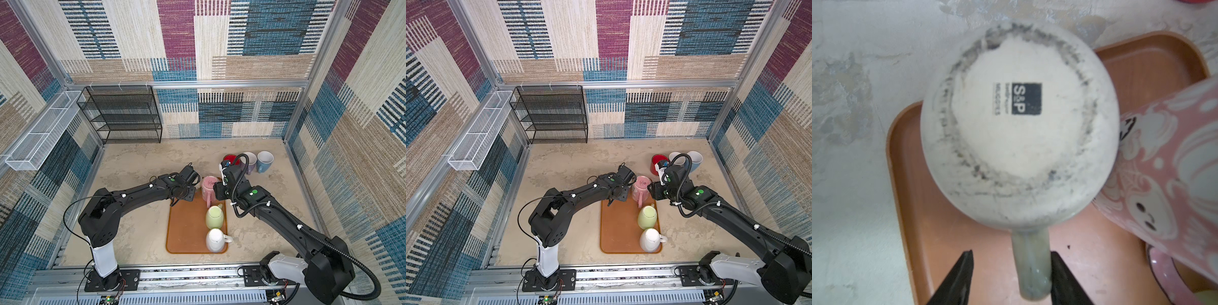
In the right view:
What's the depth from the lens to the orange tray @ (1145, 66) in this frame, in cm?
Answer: 15 centimetres
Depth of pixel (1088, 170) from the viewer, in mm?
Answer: 61 millimetres
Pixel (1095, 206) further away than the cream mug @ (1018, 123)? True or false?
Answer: True
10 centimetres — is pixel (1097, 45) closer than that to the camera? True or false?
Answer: False
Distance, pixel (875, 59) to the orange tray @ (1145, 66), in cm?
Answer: 25 centimetres
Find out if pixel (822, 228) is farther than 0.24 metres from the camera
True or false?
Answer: False
